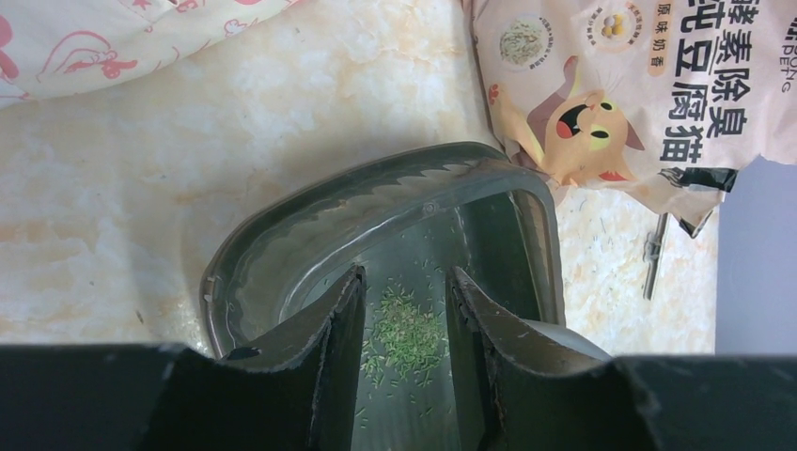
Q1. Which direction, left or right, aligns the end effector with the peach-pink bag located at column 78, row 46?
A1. left

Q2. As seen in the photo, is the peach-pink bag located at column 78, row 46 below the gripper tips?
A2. no

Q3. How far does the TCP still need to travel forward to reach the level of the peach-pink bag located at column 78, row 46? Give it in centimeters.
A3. 10.7 cm

